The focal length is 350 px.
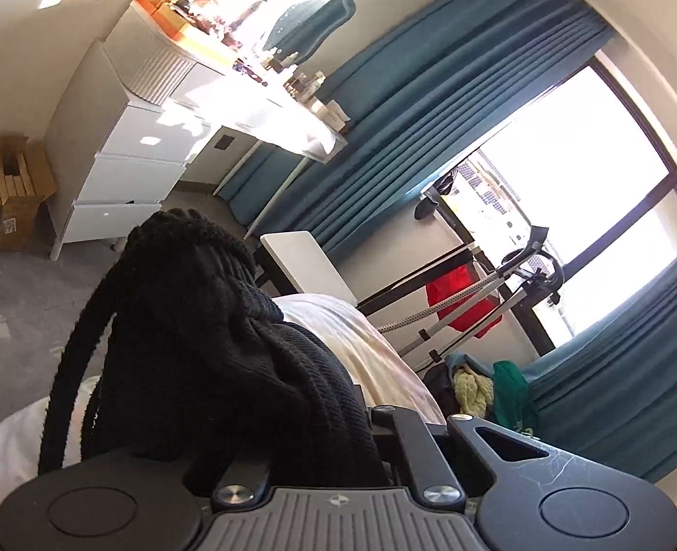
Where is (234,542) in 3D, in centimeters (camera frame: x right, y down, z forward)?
(-1.7, 4.2, 4.3)

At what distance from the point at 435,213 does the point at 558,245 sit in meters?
0.754

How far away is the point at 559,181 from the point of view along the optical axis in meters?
1.709

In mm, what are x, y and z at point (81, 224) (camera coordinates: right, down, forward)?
(-794, -179, 882)

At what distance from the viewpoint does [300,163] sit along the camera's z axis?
69.44 inches

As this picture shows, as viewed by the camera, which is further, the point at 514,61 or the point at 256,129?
the point at 514,61

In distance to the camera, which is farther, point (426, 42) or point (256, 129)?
point (426, 42)

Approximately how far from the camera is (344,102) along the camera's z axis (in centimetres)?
178.7

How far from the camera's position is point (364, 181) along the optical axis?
1817 millimetres

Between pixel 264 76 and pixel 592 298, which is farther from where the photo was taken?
pixel 592 298

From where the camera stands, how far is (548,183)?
1733mm

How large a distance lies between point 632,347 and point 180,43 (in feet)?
7.475

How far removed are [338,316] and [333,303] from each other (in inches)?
1.81

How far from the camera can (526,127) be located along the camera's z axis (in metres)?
1.745

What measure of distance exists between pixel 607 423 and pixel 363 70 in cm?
241.1

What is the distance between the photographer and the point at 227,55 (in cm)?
79.4

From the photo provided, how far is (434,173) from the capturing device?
168.5cm

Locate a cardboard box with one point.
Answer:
(9,195)
